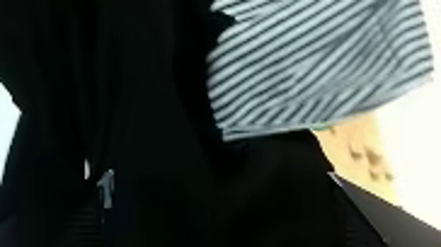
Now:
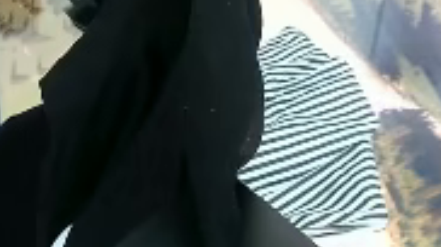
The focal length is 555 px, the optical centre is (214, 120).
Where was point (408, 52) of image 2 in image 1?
out of view
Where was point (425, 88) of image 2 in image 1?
out of view
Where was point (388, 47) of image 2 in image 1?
out of view
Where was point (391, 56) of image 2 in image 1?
out of view
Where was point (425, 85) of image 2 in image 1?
out of view
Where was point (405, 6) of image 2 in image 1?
out of view
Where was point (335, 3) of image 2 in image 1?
out of view
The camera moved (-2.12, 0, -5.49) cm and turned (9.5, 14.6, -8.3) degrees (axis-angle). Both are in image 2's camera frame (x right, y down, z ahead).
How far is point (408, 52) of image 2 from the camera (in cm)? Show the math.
In image 1: out of view, so can't triangulate
Depth by eye ≈ 65.2 cm
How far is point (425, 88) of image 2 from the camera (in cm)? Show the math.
In image 1: out of view, so can't triangulate
Depth by eye ≈ 61.7 cm
